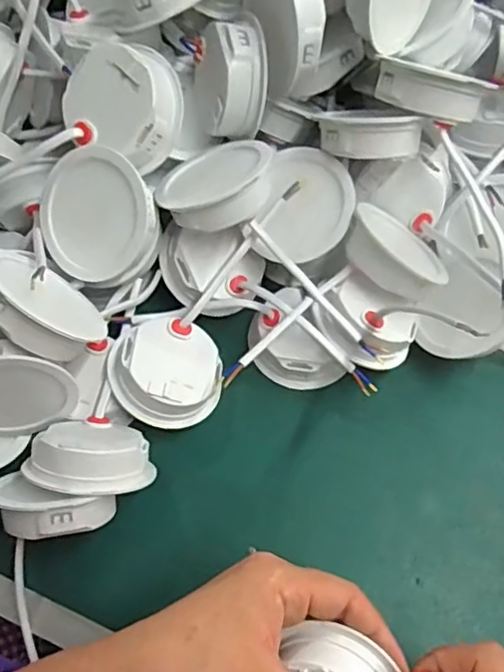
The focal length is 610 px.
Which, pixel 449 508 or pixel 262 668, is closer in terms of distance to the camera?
pixel 262 668

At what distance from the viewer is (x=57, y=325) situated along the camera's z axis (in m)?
0.323

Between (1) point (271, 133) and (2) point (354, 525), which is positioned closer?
(2) point (354, 525)

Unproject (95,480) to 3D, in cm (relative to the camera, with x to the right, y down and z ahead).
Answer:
(-8.2, 7.6, 31.1)

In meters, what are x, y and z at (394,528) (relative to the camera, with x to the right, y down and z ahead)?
(0.088, 0.118, 0.359)

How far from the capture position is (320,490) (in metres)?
0.369

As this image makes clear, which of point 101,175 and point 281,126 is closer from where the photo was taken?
point 101,175

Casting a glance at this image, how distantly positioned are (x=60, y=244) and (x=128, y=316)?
0.059 meters

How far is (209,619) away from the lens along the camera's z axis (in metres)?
0.239

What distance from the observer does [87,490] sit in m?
0.310

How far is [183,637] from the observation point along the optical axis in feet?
0.771

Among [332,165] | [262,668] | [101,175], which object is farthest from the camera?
[332,165]

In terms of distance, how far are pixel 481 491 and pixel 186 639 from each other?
8.56 inches

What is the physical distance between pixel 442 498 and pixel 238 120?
0.860 feet

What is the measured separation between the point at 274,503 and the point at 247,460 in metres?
0.032

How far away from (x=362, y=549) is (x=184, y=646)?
153mm

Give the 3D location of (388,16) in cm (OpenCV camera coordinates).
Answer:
(8.0, -18.3, 38.3)

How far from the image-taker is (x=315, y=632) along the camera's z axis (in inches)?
10.12

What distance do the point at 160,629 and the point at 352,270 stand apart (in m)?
0.242

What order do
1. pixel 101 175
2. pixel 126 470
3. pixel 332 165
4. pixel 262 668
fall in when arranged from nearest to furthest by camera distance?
1. pixel 262 668
2. pixel 126 470
3. pixel 101 175
4. pixel 332 165

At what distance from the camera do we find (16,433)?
0.361m

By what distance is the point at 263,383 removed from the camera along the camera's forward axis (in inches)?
15.88

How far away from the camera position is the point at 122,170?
0.351 m
